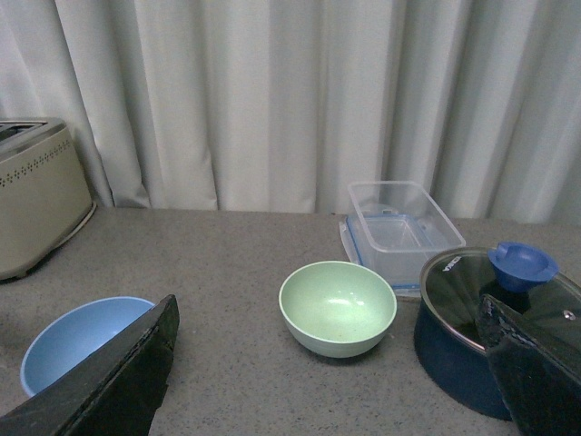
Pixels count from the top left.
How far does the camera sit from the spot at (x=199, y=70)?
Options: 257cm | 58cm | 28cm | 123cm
58cm
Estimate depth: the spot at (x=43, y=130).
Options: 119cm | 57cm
57cm
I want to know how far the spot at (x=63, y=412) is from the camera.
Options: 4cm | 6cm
6cm
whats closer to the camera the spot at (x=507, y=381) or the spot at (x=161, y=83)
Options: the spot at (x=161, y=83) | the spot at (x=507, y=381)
the spot at (x=507, y=381)
